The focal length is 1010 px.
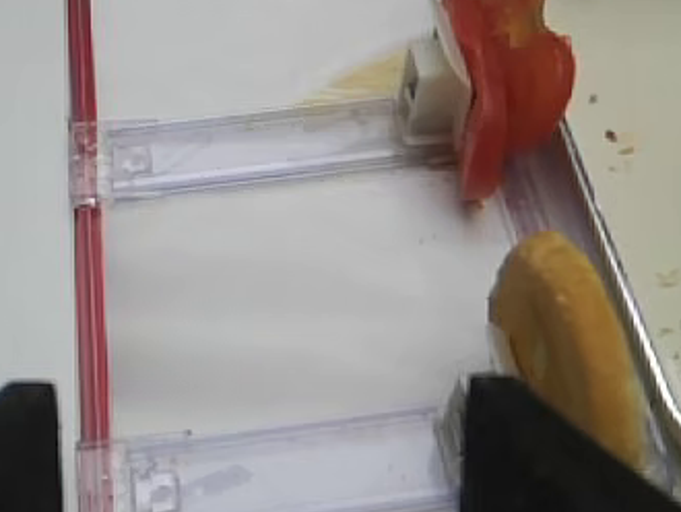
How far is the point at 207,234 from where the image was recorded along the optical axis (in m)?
0.38

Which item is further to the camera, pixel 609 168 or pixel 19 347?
pixel 609 168

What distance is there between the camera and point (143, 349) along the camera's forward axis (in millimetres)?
357

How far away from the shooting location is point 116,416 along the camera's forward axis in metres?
0.34

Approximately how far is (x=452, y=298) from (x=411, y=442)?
58mm

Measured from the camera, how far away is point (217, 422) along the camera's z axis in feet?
1.13

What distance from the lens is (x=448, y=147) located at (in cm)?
40.0

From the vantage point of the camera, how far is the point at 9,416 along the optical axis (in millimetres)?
103

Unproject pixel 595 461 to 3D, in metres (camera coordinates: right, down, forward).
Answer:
(0.024, 0.019, 0.098)

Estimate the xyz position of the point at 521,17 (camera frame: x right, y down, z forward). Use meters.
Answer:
(0.067, -0.089, 0.383)

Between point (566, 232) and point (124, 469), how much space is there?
0.18 m

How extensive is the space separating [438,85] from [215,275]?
108 mm

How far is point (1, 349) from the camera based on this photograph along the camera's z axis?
354mm

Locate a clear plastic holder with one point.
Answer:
(275, 473)

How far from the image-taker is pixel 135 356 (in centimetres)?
35.5

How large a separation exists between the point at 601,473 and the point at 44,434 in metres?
0.06

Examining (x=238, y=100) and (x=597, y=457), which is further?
(x=238, y=100)

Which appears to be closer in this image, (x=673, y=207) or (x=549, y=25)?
(x=673, y=207)
